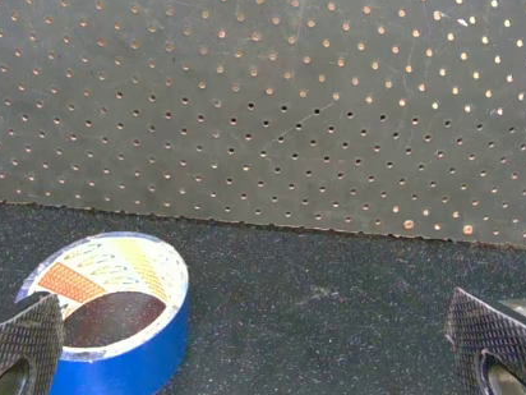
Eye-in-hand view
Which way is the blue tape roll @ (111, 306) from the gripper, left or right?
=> left
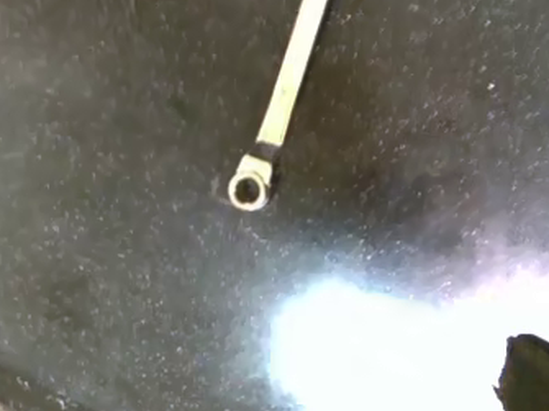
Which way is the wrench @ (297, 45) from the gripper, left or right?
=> right
